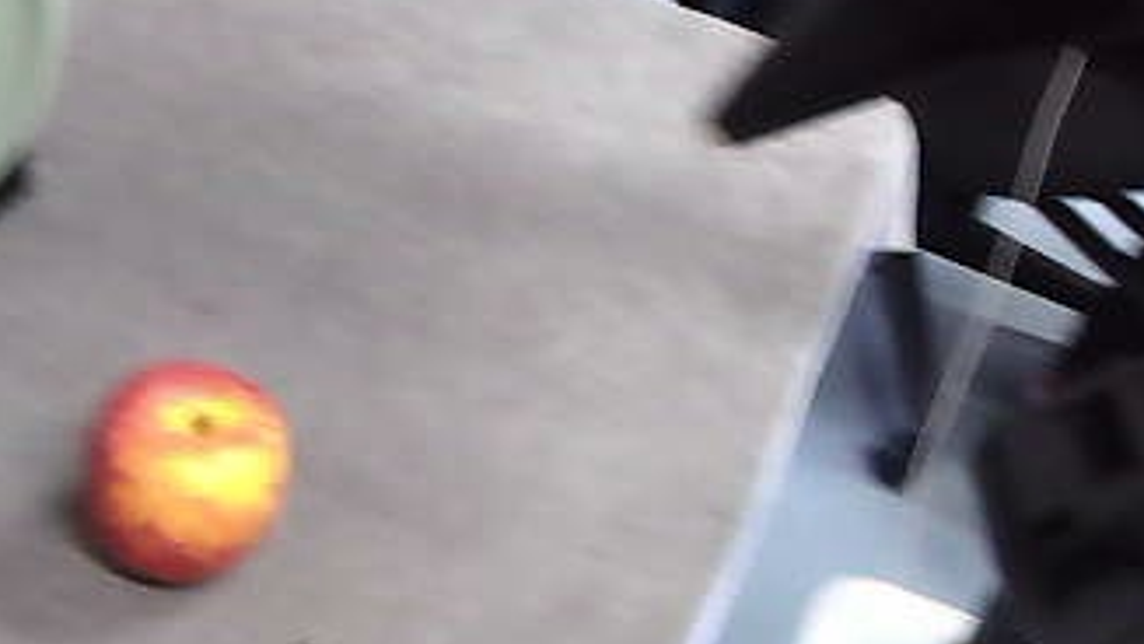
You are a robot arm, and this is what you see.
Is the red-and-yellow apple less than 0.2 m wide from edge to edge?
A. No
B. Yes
B.
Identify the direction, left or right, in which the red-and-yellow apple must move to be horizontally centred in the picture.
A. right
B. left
A.
